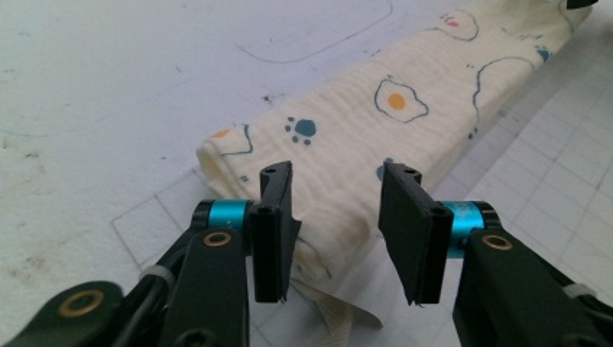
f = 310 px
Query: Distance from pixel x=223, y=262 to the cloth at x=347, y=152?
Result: approx. 8.4 centimeters
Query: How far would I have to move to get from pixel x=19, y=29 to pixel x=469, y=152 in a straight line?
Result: approx. 27.7 centimeters
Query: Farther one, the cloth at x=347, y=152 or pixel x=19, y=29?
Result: pixel x=19, y=29
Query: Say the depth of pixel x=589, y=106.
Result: approx. 21.5 centimeters
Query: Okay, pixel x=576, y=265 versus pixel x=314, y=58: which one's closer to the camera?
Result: pixel x=576, y=265
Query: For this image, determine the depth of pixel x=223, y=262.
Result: approx. 6.1 centimeters
